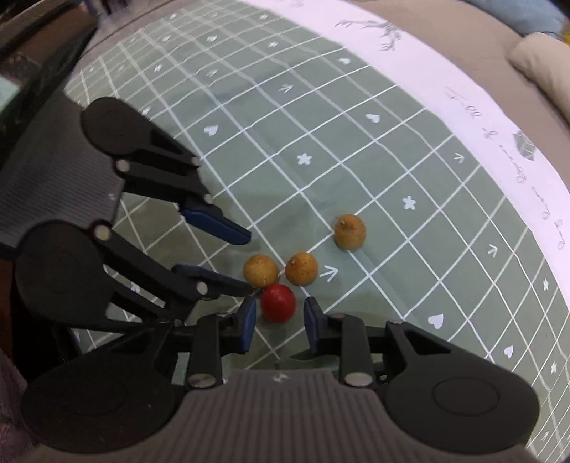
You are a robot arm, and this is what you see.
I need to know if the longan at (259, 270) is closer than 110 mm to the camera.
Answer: no
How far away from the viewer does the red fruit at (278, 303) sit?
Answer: approx. 194 mm
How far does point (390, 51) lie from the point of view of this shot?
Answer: approx. 297 mm
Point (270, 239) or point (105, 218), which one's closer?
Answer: point (105, 218)
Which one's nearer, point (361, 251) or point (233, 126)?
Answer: point (361, 251)
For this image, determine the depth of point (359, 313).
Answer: approx. 207 mm
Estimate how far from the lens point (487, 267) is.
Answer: approx. 206 mm
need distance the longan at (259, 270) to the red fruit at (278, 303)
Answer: approx. 28 mm
